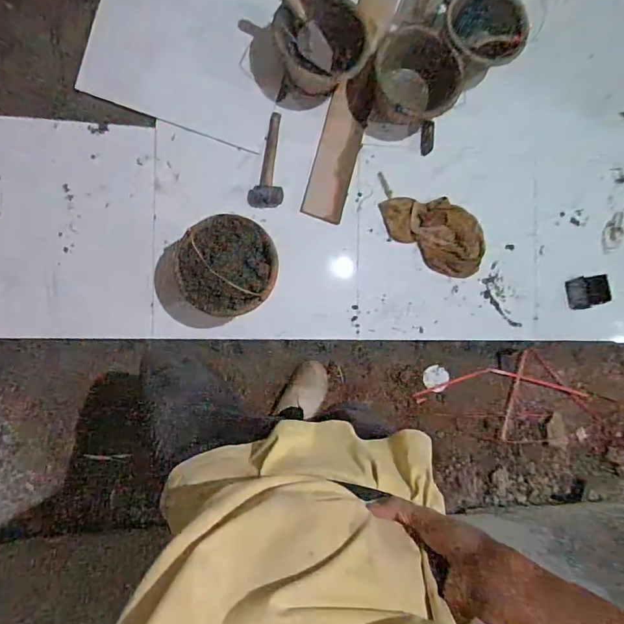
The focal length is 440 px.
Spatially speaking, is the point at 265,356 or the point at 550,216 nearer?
the point at 265,356

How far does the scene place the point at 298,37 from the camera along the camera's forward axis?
4.034ft

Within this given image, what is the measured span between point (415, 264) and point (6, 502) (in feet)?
4.242

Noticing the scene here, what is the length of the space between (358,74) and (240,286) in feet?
2.234

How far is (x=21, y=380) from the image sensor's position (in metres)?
1.155

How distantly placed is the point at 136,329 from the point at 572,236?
1.356 metres

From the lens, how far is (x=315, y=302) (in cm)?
132.2

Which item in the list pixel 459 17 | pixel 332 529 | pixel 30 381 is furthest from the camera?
pixel 459 17

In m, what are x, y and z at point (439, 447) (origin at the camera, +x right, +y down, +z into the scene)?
(0.386, 0.411, 1.349)

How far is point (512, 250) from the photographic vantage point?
4.642 feet

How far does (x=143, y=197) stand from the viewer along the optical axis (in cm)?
121.0

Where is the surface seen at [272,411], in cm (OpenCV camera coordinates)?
(-11.4, 28.7, 126.8)

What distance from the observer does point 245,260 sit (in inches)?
43.96

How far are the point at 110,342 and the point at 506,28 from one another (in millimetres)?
1420

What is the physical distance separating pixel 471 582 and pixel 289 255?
3.365 feet

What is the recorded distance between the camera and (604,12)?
4.843 feet

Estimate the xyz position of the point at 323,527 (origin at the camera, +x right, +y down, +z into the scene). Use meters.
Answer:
(0.011, 0.203, 0.413)

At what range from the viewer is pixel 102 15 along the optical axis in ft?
3.886

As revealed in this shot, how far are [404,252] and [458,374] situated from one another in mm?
423

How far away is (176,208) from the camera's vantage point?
1.238 m

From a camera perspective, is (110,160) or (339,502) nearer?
(339,502)

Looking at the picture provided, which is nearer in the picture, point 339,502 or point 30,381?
point 339,502

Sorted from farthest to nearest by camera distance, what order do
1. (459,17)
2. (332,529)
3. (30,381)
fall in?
1. (459,17)
2. (30,381)
3. (332,529)
